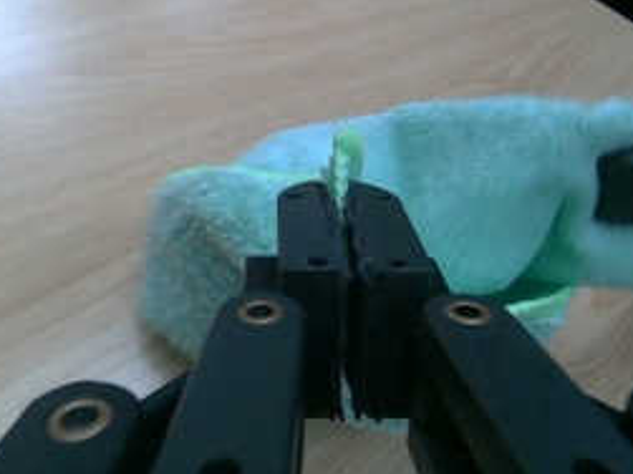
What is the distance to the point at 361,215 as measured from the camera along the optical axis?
9.9 centimetres

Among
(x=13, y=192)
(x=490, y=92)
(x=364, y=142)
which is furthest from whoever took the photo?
(x=490, y=92)

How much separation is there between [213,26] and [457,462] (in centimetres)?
28.4

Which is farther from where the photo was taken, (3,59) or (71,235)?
(3,59)

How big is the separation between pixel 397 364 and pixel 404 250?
1.7cm

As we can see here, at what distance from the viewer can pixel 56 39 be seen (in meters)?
0.266

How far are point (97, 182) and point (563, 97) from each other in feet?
0.928

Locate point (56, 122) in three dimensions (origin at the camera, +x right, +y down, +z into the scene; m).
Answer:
(-0.113, -0.050, 0.233)

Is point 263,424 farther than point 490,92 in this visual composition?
No

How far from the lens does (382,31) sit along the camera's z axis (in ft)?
1.124

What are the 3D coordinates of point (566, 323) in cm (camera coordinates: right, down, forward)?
(10.5, 3.7, 23.3)

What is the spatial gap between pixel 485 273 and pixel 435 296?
0.071 metres

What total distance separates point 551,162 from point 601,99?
0.827 ft

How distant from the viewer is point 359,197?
107mm

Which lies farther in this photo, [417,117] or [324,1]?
[324,1]

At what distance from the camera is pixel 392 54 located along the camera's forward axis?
33.0 centimetres

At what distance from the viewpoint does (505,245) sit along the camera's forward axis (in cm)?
15.0

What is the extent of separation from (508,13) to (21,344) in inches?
15.04

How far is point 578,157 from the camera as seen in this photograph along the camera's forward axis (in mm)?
146

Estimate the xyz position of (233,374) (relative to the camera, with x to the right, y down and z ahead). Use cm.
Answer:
(-1.0, 1.6, 6.4)

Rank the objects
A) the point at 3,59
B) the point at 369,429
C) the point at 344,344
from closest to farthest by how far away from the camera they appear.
the point at 344,344 → the point at 369,429 → the point at 3,59

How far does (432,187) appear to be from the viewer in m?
0.142

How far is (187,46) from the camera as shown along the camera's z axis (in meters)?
0.287
